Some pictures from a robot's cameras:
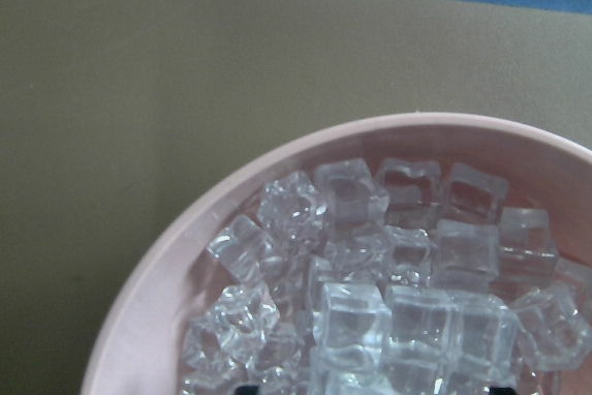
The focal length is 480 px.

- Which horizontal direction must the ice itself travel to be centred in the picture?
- left
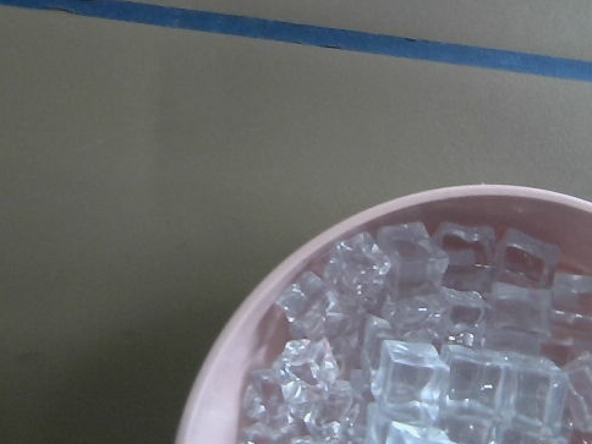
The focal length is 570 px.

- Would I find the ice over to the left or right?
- right
